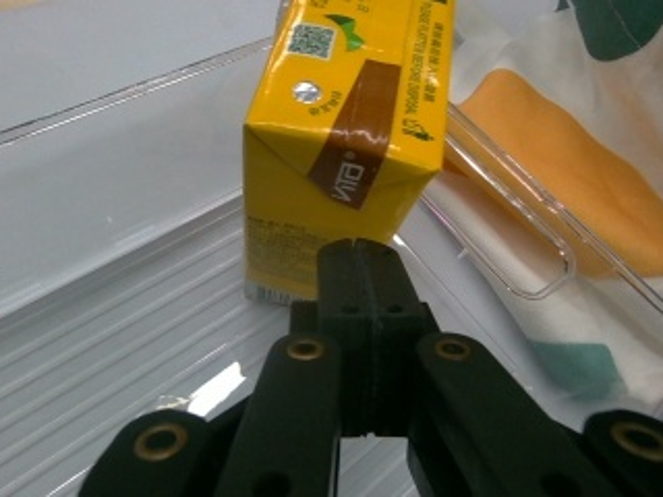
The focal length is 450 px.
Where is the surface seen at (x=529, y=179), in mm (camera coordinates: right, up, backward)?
(81, 29, -189)

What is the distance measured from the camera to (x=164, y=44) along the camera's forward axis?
254mm

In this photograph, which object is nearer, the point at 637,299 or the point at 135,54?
the point at 637,299

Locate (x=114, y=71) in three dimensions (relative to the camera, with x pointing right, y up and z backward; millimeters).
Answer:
(-117, 96, -237)

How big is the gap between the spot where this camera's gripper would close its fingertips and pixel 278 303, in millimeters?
72

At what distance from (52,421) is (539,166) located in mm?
212

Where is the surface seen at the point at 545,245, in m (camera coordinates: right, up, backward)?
(0.092, 0.001, -0.198)

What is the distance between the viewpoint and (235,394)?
0.168m

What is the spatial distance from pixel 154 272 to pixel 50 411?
63mm

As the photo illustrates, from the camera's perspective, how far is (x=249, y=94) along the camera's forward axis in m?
0.247

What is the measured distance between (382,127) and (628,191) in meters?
0.152

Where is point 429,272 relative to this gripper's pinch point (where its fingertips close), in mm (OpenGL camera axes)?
(41, -3, -96)

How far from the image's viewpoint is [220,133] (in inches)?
9.01

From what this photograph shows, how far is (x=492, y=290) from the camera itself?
21.0 cm

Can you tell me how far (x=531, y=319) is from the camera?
0.190 meters

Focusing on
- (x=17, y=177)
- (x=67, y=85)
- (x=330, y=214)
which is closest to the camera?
(x=330, y=214)

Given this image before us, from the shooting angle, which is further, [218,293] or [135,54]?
[135,54]

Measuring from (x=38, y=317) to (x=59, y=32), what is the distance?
0.172 metres

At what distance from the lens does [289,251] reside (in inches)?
4.94

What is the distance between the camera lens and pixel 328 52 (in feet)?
0.324

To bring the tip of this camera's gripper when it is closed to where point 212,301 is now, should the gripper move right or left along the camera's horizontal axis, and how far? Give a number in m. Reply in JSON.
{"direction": "left", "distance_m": 0.054}

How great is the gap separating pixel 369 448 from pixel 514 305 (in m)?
0.086

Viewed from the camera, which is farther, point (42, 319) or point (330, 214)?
point (42, 319)

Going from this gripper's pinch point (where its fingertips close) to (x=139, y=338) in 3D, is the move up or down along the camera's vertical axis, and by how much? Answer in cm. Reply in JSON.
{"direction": "down", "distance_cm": 2.8}

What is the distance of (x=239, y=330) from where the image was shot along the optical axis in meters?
0.180

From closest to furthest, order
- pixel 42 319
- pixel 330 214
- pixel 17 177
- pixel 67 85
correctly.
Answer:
1. pixel 330 214
2. pixel 42 319
3. pixel 17 177
4. pixel 67 85

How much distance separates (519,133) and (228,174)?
0.134 metres
